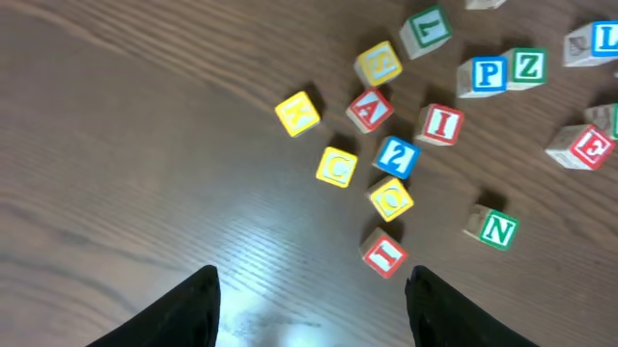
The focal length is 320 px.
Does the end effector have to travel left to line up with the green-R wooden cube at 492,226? nope
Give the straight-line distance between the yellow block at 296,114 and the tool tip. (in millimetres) 200
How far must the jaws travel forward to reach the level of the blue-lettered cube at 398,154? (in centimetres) 18.4
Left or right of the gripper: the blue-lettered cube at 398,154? right
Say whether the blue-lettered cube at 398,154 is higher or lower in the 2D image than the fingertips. higher
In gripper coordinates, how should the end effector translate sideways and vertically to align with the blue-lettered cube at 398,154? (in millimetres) 77 right and 34 down
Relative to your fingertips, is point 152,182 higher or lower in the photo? higher
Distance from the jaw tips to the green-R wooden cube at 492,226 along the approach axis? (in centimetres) 15.8
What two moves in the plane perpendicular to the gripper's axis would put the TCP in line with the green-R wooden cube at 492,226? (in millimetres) 162 right and 93 down
